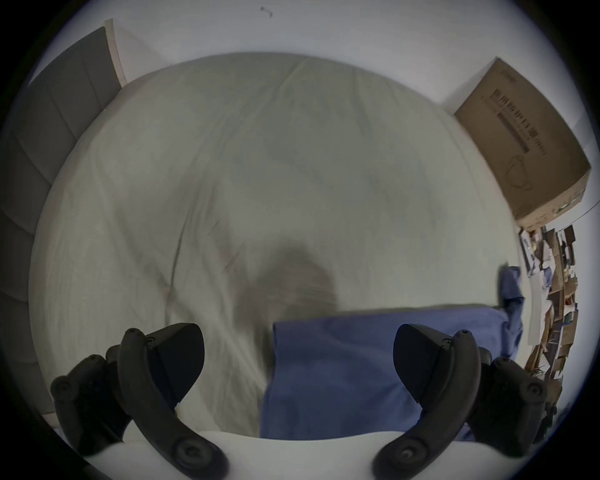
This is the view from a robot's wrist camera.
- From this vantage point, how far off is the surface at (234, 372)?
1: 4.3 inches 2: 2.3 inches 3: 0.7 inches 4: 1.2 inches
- 1
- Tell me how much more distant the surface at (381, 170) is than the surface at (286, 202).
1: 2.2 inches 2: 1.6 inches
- 2
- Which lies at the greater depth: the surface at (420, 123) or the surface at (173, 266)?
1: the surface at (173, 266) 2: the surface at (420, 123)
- 2
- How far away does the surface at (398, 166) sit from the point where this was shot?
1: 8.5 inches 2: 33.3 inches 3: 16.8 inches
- 1
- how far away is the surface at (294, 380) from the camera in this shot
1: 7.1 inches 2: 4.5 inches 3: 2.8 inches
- 2
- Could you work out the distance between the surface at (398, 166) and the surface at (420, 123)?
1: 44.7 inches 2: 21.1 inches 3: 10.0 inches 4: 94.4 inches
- 3
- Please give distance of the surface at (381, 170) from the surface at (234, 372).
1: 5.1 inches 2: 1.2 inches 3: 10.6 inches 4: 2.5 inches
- 3
